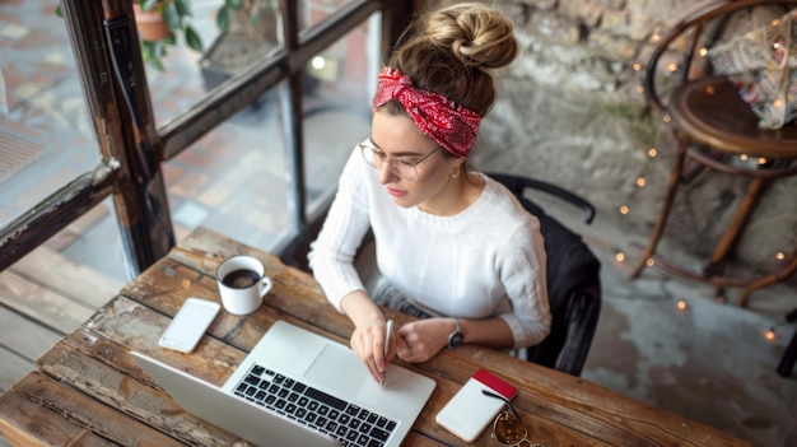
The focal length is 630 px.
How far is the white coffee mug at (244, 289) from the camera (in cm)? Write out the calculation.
Opposite edges: (244, 255), (244, 315)
Real size parallel to the image plane ≈ 13.4 cm
Size in the image = 315 − 255 = 60 px
Depth = focal length × real size / size in the image = 630 × 13.4 / 60 = 140.7 cm
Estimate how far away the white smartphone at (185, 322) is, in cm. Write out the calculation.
Opposite edges: (206, 300), (173, 350)
Real size parallel to the image plane ≈ 12.9 cm
Size in the image = √((206 − 173)² + (350 − 300)²) = 60 px
Depth = focal length × real size / size in the image = 630 × 12.9 / 60 = 135.4 cm
